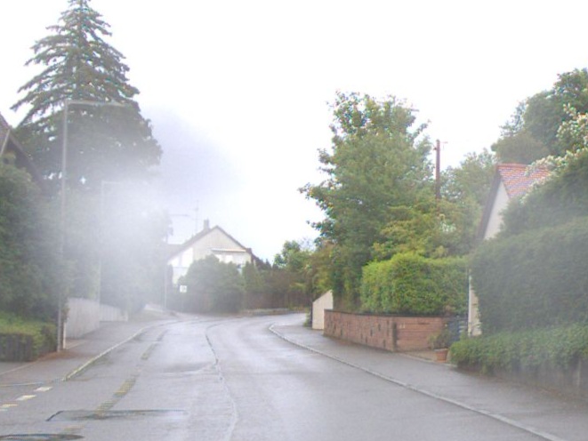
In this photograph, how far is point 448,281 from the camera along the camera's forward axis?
171 feet

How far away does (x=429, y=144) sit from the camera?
7324 centimetres

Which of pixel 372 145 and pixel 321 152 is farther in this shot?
pixel 321 152

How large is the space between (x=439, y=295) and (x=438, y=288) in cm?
24

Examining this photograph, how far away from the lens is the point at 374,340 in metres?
58.7

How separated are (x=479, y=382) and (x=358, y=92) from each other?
4381 centimetres

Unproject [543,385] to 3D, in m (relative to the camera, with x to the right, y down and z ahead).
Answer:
(4.99, 3.15, 28.45)

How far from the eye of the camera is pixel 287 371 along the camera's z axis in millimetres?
37683

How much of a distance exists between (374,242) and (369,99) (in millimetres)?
12258

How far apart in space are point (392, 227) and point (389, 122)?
16.9 m

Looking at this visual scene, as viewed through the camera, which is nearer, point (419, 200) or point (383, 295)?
point (383, 295)

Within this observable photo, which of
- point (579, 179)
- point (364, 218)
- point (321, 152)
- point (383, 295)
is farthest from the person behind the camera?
point (321, 152)

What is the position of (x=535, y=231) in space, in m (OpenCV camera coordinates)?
(5.37, 0.21, 31.85)

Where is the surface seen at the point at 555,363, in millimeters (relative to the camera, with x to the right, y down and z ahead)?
(5252, 2737, 28569)

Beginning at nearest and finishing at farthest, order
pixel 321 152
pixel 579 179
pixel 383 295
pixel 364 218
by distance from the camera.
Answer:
pixel 579 179, pixel 383 295, pixel 364 218, pixel 321 152

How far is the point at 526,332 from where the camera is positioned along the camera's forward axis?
31172 mm

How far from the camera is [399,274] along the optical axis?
173 feet

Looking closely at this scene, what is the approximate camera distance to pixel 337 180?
6439 centimetres

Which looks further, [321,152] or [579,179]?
[321,152]

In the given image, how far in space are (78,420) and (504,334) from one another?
43.6 feet

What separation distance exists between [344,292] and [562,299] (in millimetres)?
45636

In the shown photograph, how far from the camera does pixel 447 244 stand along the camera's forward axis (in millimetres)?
56743

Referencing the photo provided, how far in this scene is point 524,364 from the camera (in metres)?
31.2
